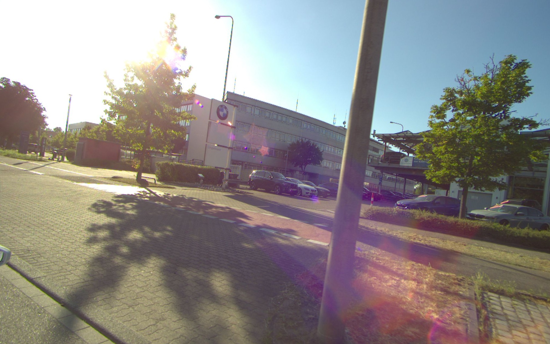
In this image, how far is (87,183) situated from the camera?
1344 cm

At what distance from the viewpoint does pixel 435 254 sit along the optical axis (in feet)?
23.1

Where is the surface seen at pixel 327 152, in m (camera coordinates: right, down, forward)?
(12.69, -6.33, 69.54)

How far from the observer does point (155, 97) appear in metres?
14.7

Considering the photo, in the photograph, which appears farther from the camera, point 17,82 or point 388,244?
point 17,82

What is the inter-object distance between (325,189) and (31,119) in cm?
4854

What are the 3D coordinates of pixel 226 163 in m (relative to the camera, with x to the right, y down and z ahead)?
(-3.53, -1.07, 19.93)

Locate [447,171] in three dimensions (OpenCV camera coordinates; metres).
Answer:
(7.15, -0.32, 11.82)

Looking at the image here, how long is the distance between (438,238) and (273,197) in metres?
10.7

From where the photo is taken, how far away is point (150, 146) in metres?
15.7

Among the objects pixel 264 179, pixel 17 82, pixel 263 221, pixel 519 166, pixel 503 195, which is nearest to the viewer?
pixel 263 221

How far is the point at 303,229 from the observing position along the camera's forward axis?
816cm

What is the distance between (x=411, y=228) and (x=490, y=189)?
3.84 m

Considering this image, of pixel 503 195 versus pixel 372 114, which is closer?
pixel 372 114

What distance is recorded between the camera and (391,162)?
113ft

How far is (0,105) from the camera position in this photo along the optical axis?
42938 millimetres

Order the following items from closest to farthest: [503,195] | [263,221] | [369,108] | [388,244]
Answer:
[369,108]
[388,244]
[263,221]
[503,195]

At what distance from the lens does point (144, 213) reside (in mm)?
7791

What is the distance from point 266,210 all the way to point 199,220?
167 inches

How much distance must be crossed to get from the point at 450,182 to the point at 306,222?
7301mm

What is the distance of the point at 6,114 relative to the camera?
43.2 meters

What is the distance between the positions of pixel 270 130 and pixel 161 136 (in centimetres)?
4262

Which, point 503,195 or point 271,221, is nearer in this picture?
point 271,221
